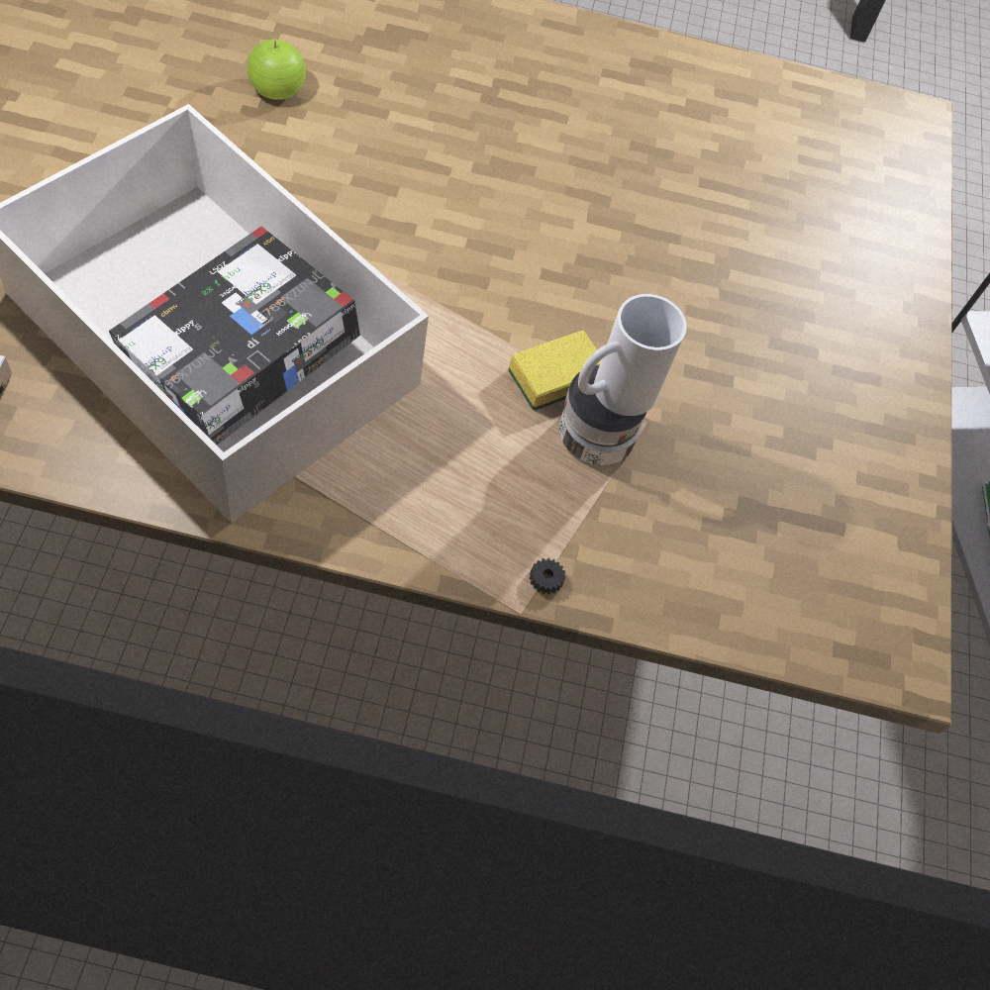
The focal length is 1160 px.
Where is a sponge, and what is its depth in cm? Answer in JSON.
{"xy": [550, 368], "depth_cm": 126.2}
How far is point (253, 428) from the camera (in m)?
1.206
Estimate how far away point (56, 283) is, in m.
1.266
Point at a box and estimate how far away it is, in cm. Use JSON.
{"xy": [239, 333], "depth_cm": 115.9}
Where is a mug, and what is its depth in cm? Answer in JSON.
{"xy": [634, 362], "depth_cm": 111.8}
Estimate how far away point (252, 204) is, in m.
1.283
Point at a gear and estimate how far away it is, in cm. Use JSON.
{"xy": [546, 582], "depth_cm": 115.0}
